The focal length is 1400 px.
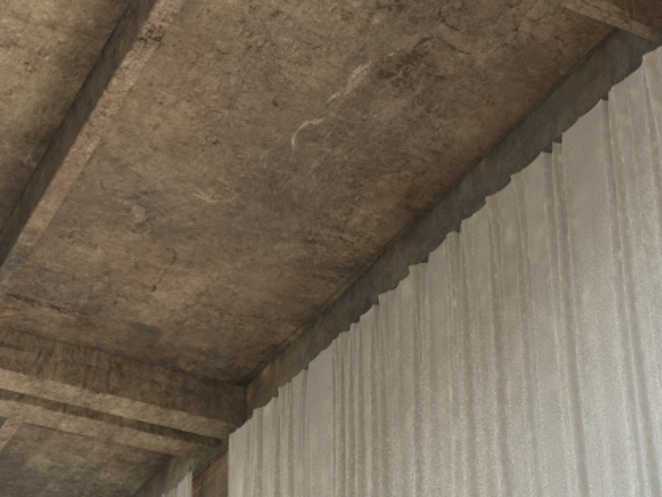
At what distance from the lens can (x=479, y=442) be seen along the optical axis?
459 inches

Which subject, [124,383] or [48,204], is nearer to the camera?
[48,204]

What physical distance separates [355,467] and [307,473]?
105 centimetres

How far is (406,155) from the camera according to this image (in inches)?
518

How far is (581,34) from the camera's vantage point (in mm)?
11953

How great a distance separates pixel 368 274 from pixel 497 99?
276 cm

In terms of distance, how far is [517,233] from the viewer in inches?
473

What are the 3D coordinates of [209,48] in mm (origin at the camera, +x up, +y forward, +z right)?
(1623, 11941, -1018)

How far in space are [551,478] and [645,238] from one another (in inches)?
72.8

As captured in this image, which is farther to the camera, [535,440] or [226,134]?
[226,134]

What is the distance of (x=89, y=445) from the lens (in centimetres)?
1804

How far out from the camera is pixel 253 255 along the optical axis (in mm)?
14455

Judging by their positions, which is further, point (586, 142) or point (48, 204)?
point (48, 204)

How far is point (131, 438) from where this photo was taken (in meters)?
16.7

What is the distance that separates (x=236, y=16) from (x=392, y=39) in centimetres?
129

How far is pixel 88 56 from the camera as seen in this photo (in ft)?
39.3

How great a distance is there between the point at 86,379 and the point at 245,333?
189 centimetres

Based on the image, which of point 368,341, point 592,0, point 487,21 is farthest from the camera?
point 368,341

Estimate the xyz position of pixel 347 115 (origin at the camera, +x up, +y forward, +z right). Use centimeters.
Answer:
(113, 1269, 13)

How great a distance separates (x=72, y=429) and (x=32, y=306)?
199cm

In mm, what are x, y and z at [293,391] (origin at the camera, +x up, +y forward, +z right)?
(-1517, 15083, -391)

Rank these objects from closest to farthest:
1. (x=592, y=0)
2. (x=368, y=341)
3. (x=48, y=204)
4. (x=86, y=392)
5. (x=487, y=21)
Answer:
(x=592, y=0)
(x=487, y=21)
(x=48, y=204)
(x=368, y=341)
(x=86, y=392)

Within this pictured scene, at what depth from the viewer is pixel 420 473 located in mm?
12296
